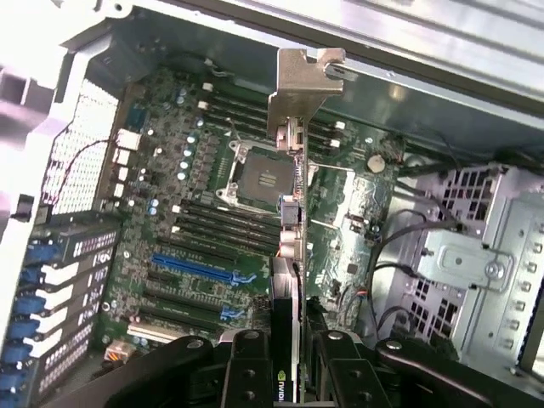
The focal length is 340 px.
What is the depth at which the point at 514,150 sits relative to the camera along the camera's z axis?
0.314 m

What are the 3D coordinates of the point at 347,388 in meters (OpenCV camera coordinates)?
(0.017, 0.042, 0.076)

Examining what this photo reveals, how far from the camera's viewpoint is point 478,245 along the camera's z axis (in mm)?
308

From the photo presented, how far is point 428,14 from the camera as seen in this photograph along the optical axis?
39.7cm

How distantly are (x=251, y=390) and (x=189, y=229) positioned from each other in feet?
1.010

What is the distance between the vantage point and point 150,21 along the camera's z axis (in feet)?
0.805

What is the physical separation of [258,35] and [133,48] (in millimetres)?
115

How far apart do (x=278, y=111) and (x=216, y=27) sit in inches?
4.90

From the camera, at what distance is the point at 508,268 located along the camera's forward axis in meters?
0.310

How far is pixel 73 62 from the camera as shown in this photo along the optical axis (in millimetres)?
232

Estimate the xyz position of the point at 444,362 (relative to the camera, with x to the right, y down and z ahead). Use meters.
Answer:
(0.047, 0.042, 0.090)

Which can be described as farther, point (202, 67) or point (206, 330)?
point (206, 330)

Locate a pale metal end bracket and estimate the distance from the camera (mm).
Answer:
[299, 86], 115 mm

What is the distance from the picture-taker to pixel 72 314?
309mm

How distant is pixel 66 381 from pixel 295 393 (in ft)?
0.966

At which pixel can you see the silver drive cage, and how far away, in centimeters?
(476, 263), 30.8 centimeters

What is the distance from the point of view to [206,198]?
37.4 centimetres

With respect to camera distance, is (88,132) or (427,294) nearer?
(88,132)

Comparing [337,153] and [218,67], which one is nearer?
[218,67]
